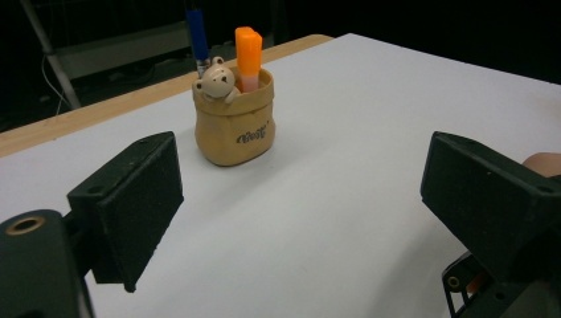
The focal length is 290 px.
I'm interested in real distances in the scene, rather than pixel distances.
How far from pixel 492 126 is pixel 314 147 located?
23.5 cm

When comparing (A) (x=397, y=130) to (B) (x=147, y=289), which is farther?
(A) (x=397, y=130)

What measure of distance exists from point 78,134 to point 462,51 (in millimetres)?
1000

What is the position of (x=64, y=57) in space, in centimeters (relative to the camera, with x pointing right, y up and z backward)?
(-106.1, 50.0, -139.8)

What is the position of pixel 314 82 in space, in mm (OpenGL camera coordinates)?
(54, 122, -457)

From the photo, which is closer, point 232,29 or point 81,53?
point 81,53

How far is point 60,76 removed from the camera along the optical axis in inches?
53.99

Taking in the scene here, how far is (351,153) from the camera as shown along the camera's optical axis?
0.317 metres

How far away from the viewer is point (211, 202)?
0.851ft

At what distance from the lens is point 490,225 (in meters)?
0.073

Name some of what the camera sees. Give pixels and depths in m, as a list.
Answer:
- blue pen (197, 33): 0.227 m
- orange marker (248, 56): 0.246 m

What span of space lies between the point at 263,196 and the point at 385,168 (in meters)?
0.130

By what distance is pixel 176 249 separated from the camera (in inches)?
8.71

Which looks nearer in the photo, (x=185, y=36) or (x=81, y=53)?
(x=81, y=53)

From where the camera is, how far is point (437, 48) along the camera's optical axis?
923 mm

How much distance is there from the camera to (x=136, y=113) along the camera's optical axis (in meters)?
0.383

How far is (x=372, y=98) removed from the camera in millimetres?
415

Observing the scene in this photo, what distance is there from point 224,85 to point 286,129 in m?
0.132
